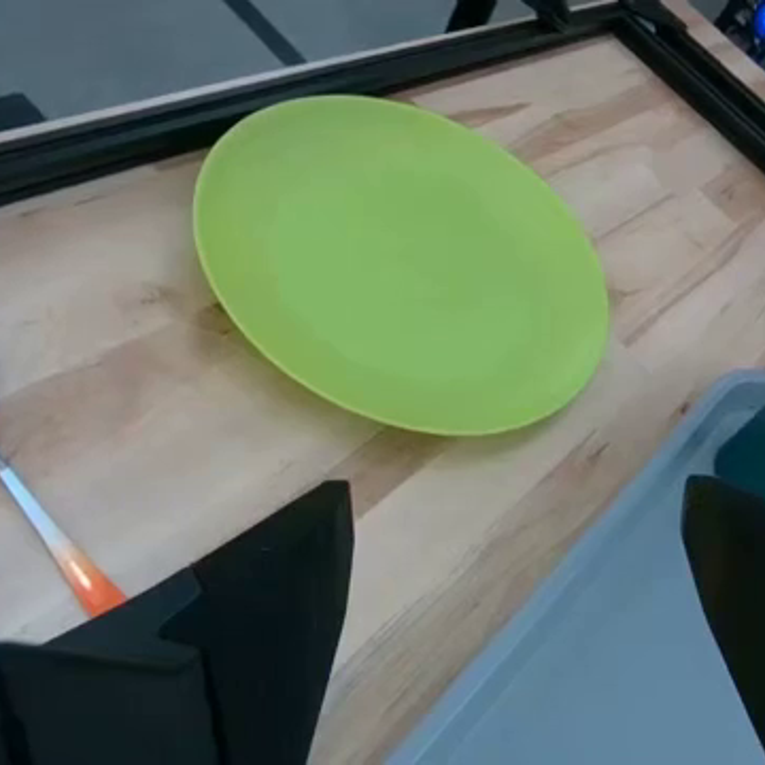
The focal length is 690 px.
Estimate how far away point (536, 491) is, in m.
0.363
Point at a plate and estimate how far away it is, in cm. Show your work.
Location: (402, 273)
Edges: (202, 166), (596, 363)
Size in the image = sqrt((596 - 202)^2 + (363 - 166)^2) = 441 px
Actual size ≈ 24.4 cm
Distance from the camera = focal length * actual size / size in the image = 690 * 24.4 / 441 = 38.2 cm
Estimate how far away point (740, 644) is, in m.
0.089
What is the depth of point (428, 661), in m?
0.297
